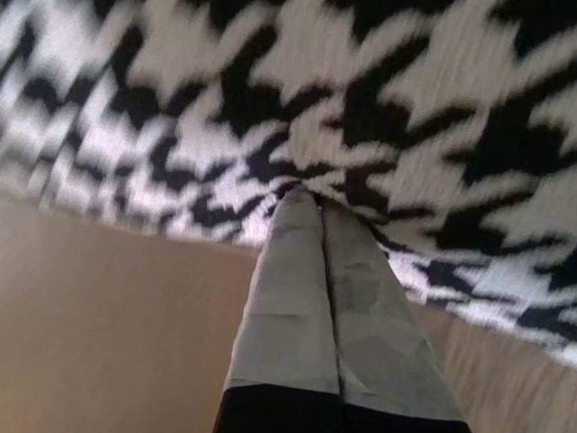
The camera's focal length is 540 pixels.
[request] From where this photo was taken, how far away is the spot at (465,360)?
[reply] I'd estimate 30.1 cm.
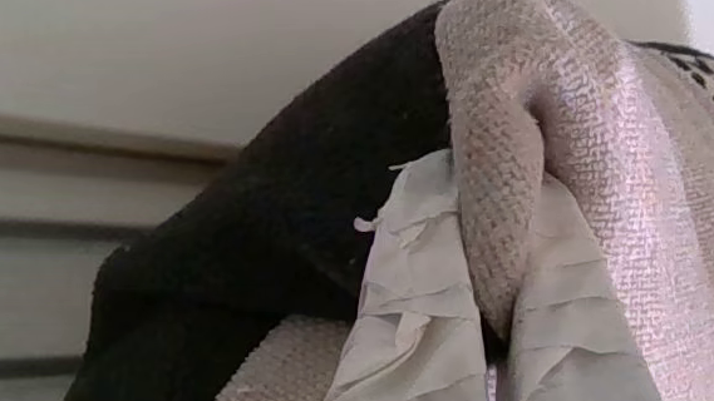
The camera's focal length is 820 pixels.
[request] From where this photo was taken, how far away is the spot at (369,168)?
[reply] I'd estimate 15.5 cm.
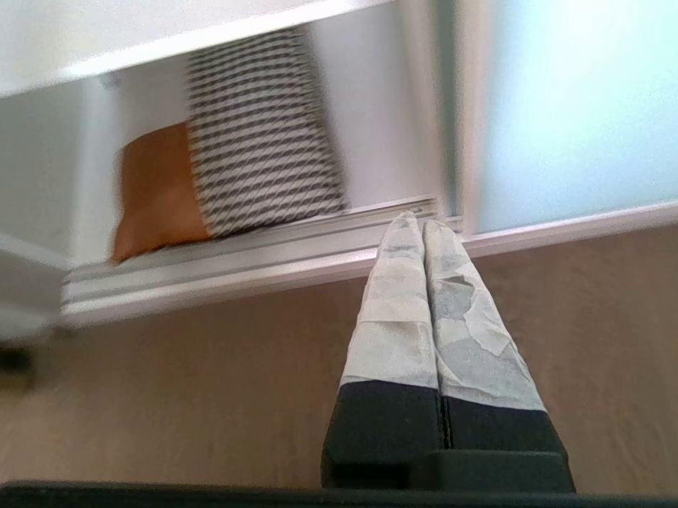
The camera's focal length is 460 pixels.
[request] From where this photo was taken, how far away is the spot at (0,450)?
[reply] I'd estimate 96.1 cm.
